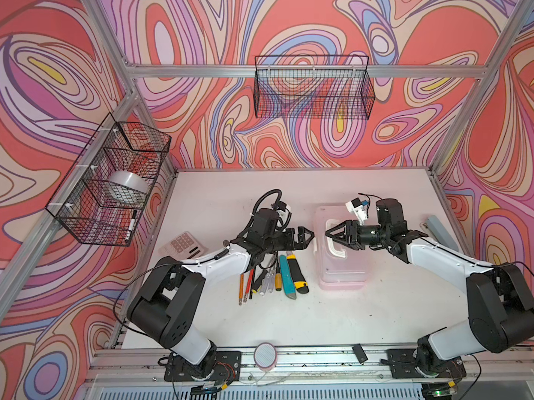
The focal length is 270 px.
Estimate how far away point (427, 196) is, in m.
1.17
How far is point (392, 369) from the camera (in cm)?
73.8
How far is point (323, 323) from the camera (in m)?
0.83
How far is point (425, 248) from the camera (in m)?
0.61
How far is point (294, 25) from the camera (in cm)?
85.4
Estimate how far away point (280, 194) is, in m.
0.76
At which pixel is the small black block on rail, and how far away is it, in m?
(361, 356), 0.761 m
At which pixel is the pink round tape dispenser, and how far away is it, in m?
(266, 356), 0.715 m
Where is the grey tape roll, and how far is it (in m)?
(126, 179), 0.755 m
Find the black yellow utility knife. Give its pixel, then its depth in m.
(299, 283), 0.889 m
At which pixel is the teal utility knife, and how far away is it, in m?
(288, 286), 0.889 m
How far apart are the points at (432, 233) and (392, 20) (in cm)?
72.4
